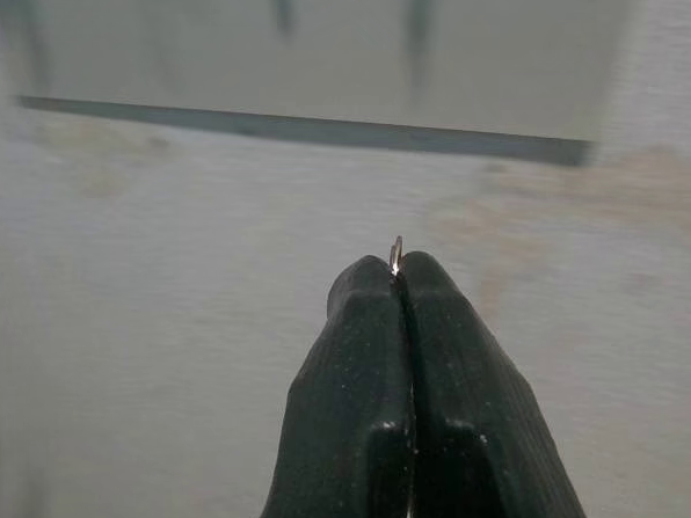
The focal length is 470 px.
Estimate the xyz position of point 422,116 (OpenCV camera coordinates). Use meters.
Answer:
(0.031, -0.057, 0.188)

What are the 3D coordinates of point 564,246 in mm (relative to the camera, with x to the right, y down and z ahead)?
(92, -5, 198)

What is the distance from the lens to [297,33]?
18.6 cm

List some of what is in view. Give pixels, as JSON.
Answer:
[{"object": "glinting metal ring", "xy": [397, 255]}]

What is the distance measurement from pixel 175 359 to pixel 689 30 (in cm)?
30.3

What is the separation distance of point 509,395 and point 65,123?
26.3 centimetres

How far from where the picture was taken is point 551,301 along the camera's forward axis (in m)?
0.211

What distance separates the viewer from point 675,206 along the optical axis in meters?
0.179

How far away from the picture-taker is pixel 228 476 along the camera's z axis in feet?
1.130

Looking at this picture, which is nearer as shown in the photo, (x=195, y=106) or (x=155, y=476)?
(x=195, y=106)

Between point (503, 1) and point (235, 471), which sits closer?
point (503, 1)

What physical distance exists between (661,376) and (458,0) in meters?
0.182

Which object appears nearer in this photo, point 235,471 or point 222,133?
point 222,133

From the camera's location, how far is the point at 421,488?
6.3 cm

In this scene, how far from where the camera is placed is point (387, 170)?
0.674 feet

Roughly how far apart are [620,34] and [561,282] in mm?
99

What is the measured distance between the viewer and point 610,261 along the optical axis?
0.641 ft

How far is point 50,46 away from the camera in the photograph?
0.732 ft
